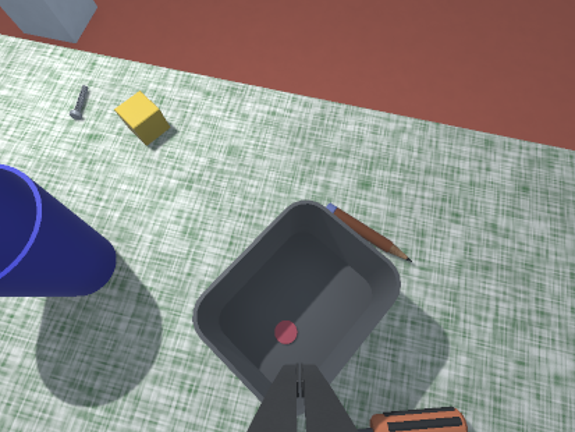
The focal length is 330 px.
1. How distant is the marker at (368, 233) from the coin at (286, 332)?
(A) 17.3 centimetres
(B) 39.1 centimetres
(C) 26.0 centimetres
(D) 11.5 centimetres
D
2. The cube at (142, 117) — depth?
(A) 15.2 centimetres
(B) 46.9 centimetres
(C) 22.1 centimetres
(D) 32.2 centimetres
D
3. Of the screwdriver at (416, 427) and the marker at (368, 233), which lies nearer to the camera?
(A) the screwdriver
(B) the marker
A
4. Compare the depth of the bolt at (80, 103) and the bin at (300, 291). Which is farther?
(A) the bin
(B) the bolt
B
